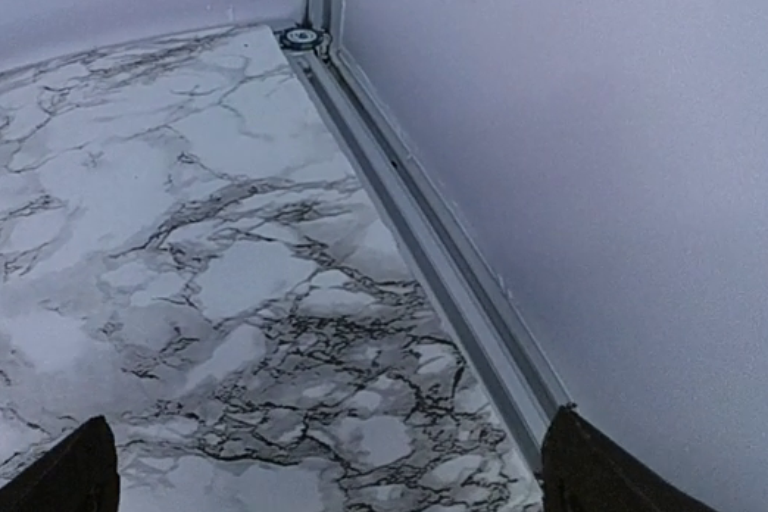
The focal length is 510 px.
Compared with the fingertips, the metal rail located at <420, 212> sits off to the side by 5.5 cm right.
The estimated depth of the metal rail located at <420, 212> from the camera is 29.3 cm.
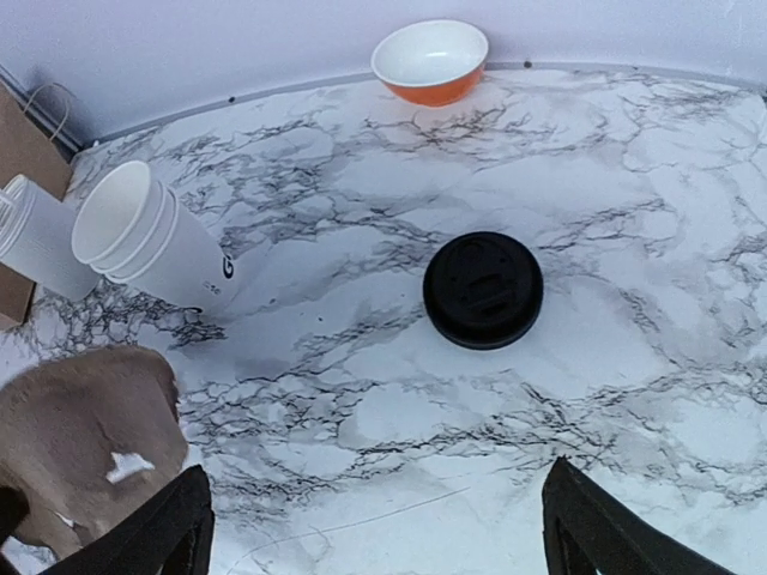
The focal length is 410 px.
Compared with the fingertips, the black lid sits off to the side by 7.6 cm right.
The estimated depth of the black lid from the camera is 28.2 cm.
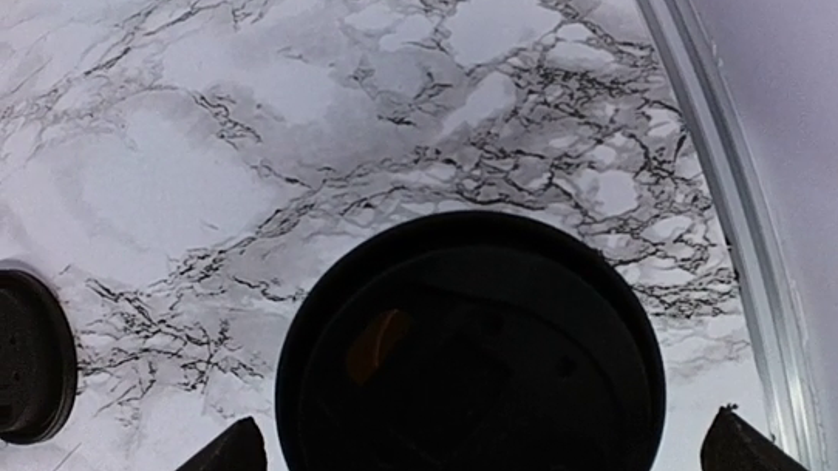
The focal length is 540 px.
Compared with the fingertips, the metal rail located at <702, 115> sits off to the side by 11.9 cm right.
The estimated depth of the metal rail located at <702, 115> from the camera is 26.7 cm.
